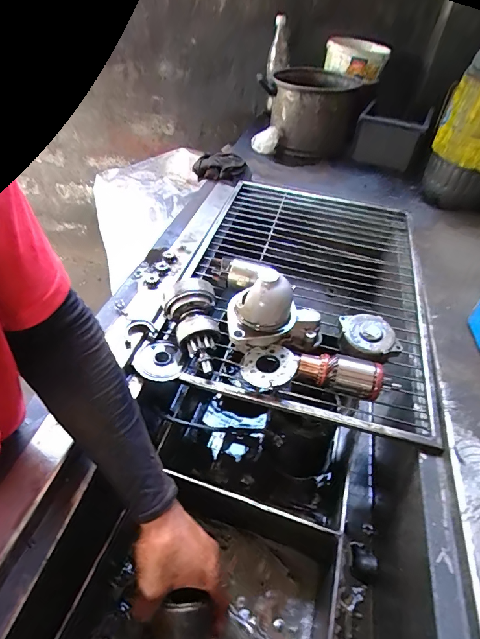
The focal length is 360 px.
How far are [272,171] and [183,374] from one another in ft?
2.480

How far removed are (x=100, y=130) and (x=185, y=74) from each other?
0.515 metres

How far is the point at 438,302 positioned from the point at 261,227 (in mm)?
388

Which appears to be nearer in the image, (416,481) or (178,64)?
(416,481)

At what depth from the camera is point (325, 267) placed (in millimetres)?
733

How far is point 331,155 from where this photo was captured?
101.6 centimetres

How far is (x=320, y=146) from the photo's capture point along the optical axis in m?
1.009

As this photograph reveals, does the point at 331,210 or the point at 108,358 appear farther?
the point at 331,210

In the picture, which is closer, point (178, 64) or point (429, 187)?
point (429, 187)

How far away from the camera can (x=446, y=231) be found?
875mm

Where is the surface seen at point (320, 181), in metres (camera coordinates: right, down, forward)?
(0.227, -0.390, 1.023)

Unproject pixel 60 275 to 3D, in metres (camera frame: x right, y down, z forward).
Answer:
(-0.163, -0.040, 0.330)

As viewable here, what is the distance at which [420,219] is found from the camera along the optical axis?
863mm

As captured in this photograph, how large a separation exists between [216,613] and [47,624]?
24.0 cm

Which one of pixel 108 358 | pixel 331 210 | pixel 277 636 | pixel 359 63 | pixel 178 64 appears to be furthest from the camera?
pixel 178 64

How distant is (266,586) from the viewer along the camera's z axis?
0.496 metres

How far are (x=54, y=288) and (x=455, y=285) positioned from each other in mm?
682

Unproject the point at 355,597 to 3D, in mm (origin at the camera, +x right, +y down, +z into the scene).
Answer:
(159, 384, 503)

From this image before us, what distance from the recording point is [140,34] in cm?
140.8

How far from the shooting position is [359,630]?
47.8 cm

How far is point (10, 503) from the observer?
1.207 ft

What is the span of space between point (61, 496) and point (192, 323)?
0.262 m

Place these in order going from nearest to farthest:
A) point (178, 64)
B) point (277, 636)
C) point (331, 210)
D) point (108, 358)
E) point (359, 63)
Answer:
point (108, 358)
point (277, 636)
point (331, 210)
point (359, 63)
point (178, 64)
